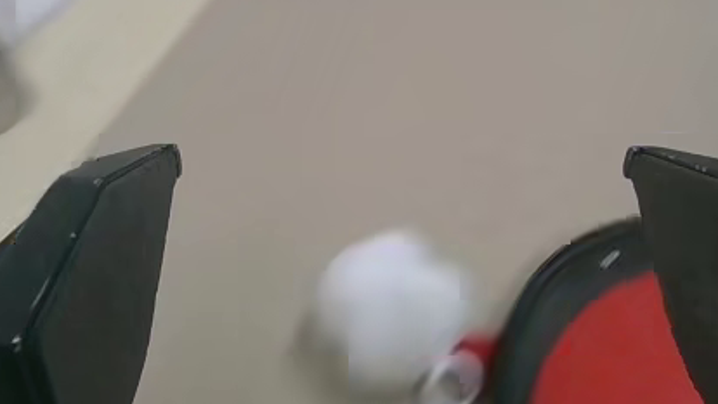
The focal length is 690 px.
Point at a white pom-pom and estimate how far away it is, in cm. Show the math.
Location: (392, 309)
Edge pixels: (338, 256), (435, 359)
Apparent size = √((435 - 338)² + (359 - 256)²) = 141 px
True size ≈ 5.8 cm
Depth = focal length × true size / apparent size = 690 × 5.8 / 141 = 28.4 cm
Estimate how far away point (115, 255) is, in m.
0.077
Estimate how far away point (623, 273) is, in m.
0.271
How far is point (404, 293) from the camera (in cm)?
27.2
